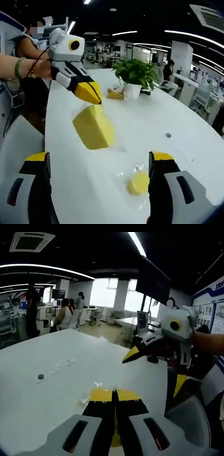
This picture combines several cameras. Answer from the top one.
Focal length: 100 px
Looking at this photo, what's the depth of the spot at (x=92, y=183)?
Maybe 26.5 centimeters.
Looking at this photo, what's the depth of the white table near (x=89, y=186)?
Maybe 25.2 centimeters.
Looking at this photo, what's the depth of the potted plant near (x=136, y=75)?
Maybe 64.6 centimeters.
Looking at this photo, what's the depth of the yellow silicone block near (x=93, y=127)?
Maybe 18.9 centimeters.
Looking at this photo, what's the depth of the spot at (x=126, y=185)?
Maybe 26.8 centimeters.
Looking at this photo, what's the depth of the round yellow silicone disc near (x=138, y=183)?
Maybe 24.7 centimeters.
